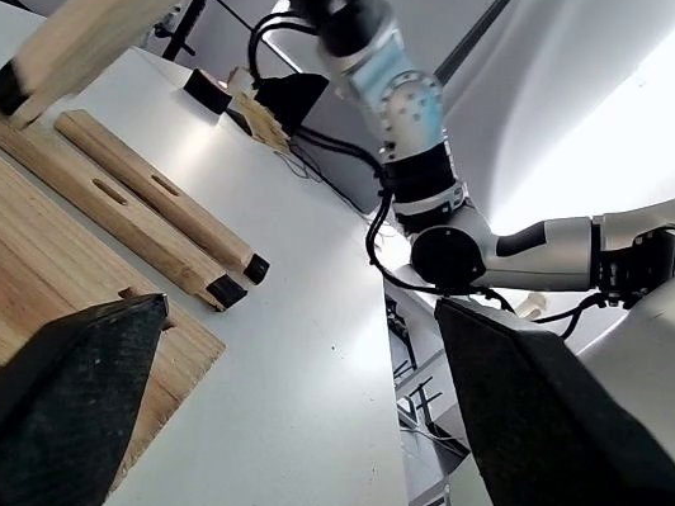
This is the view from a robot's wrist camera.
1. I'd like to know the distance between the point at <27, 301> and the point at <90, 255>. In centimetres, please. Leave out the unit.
5
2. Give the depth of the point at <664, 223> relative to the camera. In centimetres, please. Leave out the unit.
34
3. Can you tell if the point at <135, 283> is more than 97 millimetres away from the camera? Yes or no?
yes
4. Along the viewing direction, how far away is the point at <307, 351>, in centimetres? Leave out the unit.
35
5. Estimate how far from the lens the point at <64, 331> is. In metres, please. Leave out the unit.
0.06
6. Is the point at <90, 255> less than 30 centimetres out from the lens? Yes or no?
yes
